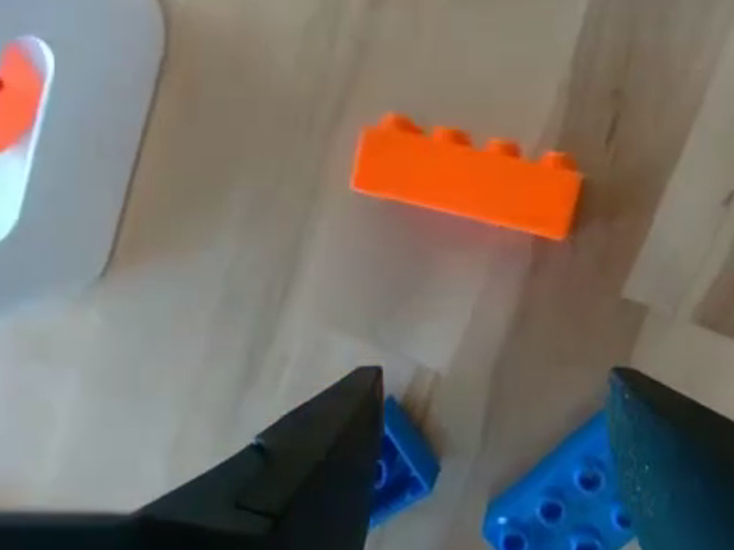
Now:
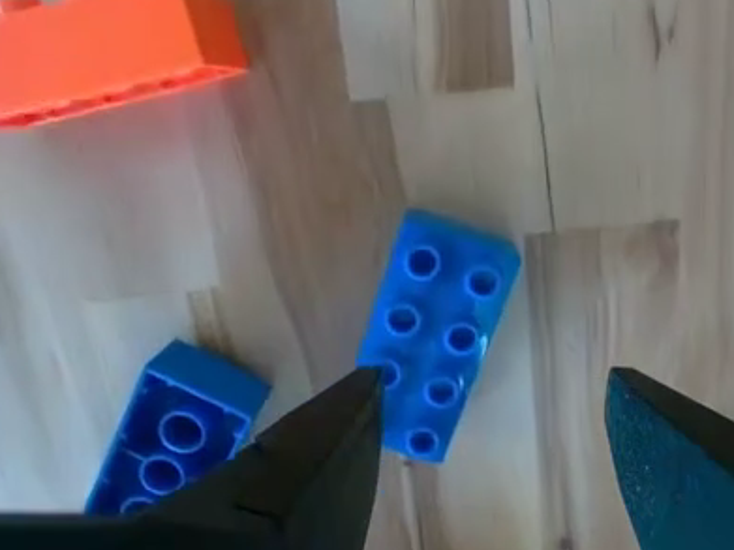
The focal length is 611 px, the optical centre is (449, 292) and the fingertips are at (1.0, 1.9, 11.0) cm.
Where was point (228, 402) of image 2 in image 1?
[415, 466]
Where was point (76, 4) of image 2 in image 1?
[493, 159]
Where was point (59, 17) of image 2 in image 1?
[476, 161]
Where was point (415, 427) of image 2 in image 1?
out of view
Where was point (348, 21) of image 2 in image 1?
[653, 241]
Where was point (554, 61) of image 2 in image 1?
out of view
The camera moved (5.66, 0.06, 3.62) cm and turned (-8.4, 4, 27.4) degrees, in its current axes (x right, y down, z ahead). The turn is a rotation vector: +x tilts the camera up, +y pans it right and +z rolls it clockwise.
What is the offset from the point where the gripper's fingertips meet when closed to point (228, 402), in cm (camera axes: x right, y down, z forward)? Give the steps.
In image 1: (415, 466)
Lens distortion: small
Corrected for the turn = (415, 466) rotated by (8.4, -4, -27.4) degrees = (436, 382)
Parallax in x = 436 - 228 = 208 px
Pixels from centre = 436 - 449 = -13 px
Depth = (focal length * move right - pixels from centre * move ahead) / parallax = (611 * 5.66 - (-13) * 3.62) / 208 = (3458.26 - (-47.06)) / 208 = 3505.32 / 208 = 16.9 cm
Right of the camera = (x - centre x) * depth / focal length = (228 - 449) * 16.9 / 611 = -6.1 cm
Down from the camera = (y - centre y) * depth / focal length = (402 - 292) * 16.9 / 611 = 3.0 cm
From the fingertips = (right, down, depth) - fingertips = (-6.1, 3.0, 16.9) - (1.0, 1.9, 11.0) = (-7.1, 1.1, 5.9) cm
Would closing now pinch that exact spot? no
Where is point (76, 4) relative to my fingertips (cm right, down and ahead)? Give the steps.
In image 1: (493, 159)
Lens distortion: small
Corrected for the turn = (493, 159) rotated by (8.4, -4, -27.4) degrees = (362, 69)
Parallax in x = 362 - 76 = 286 px
Pixels from centre = 362 - 449 = -87 px
Depth = (focal length * move right - pixels from centre * move ahead) / parallax = (611 * 5.66 - (-87) * 3.62) / 286 = (3458.26 - (-314.94)) / 286 = 3773.2 / 286 = 13.2 cm
Right of the camera: about -8.2 cm
Down from the camera: about -6.3 cm
From the fingertips = (right, down, depth) - fingertips = (-8.2, -6.3, 13.2) - (1.0, 1.9, 11.0) = (-9.2, -8.2, 2.2) cm
Would closing now pinch that exact spot? no
